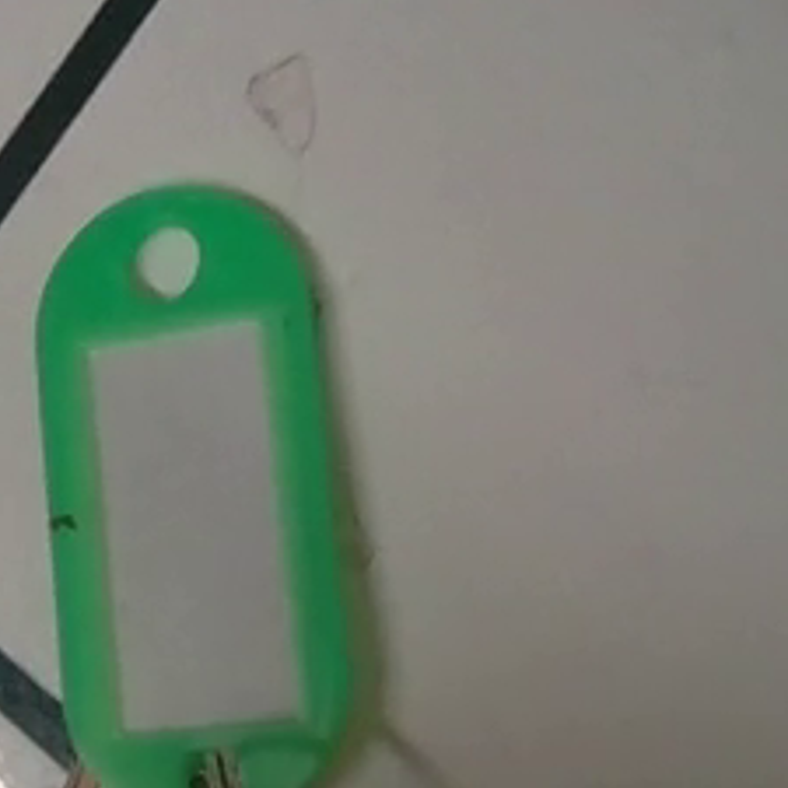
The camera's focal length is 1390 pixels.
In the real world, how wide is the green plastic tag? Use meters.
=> Roughly 0.023m.
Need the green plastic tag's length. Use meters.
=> Roughly 0.044m.
